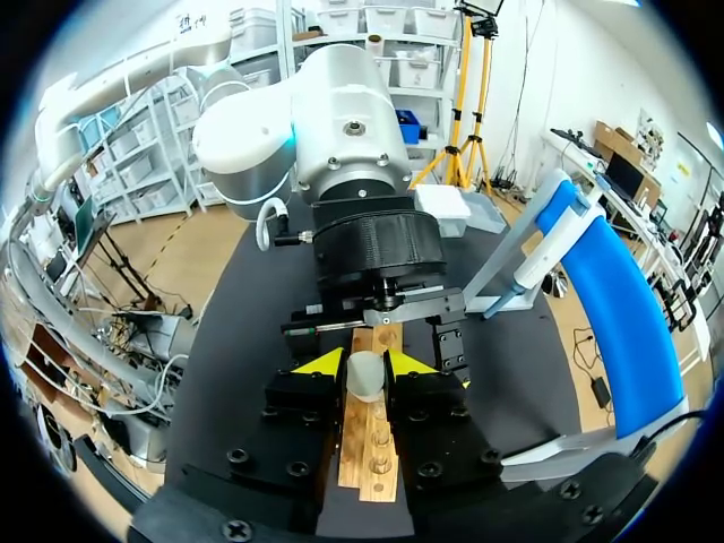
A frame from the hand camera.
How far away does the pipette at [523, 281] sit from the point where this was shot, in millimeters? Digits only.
214
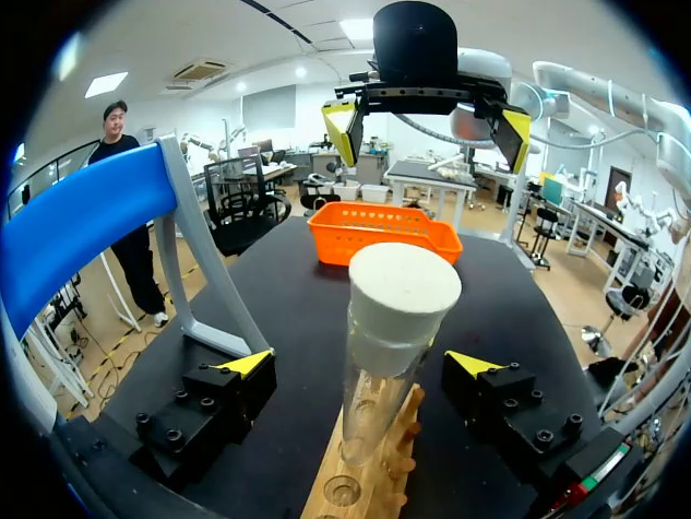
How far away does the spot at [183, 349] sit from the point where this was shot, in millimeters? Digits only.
263
